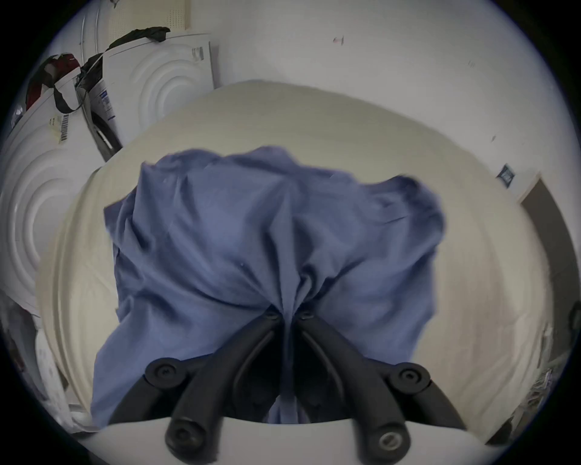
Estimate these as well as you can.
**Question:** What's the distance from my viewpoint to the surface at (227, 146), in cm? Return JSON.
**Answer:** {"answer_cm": 23.1}

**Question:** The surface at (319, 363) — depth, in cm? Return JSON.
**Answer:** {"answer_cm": 6.2}

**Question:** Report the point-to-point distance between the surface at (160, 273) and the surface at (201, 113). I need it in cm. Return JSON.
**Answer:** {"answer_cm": 40.9}

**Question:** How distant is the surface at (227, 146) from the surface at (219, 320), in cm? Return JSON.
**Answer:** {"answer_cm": 23.6}

